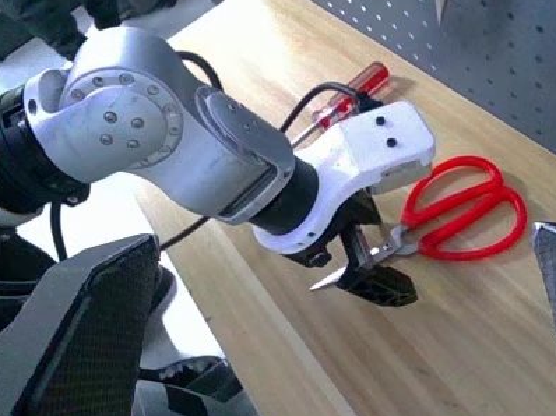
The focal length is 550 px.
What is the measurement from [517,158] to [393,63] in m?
0.168

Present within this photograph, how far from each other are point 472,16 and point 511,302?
0.209m

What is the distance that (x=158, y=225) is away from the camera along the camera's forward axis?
0.504 metres

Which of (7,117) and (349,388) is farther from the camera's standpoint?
(349,388)

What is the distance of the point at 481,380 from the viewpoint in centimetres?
33.3

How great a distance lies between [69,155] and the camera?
0.853ft

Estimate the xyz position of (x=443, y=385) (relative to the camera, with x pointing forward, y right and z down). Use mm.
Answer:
(340, 104, 112)

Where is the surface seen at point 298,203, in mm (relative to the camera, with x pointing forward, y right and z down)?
(310, 12, -3)

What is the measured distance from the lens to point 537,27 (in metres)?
0.349

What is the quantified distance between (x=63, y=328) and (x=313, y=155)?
0.866ft

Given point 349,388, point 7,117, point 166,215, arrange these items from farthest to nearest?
point 166,215, point 349,388, point 7,117

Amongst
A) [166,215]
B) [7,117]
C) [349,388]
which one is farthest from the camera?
[166,215]

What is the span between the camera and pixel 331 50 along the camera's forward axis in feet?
1.884

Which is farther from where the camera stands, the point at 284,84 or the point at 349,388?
the point at 284,84

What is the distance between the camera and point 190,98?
260 millimetres

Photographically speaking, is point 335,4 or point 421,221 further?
point 335,4

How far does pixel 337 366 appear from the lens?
14.66 inches

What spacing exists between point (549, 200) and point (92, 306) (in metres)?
0.386

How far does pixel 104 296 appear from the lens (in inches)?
3.09

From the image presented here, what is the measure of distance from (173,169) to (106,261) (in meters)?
0.193

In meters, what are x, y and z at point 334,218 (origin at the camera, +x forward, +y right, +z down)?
(0.325, 0.034, 0.006)

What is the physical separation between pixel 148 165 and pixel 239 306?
0.621ft

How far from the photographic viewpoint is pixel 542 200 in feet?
1.284
